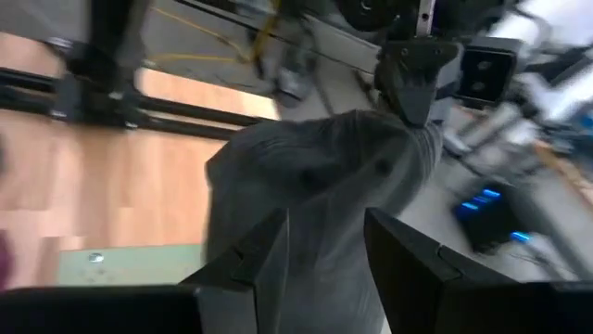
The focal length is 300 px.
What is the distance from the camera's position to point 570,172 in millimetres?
2291

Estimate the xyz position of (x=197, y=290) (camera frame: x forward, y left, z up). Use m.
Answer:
(0.035, 0.012, -0.015)

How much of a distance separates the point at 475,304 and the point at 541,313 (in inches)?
0.50

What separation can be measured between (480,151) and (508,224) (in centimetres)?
126.1

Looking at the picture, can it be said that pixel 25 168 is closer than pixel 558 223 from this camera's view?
Yes

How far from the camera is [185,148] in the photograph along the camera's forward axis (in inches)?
23.74

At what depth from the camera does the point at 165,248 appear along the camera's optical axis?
307mm

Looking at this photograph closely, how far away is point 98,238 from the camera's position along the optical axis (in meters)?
0.429

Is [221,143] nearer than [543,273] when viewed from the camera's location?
Yes

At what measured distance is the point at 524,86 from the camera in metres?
2.785

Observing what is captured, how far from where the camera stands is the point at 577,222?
8.084ft

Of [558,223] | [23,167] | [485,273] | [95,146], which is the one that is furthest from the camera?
[558,223]

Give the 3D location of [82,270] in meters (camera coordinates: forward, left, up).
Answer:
(0.268, 0.199, -0.094)

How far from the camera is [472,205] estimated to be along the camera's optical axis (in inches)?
100.82

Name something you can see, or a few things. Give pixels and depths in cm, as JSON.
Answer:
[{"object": "grey hat", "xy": [407, 130], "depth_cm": 19.5}]

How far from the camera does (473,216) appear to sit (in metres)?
2.516

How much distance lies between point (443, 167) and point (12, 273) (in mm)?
3323

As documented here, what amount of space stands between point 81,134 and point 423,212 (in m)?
2.427
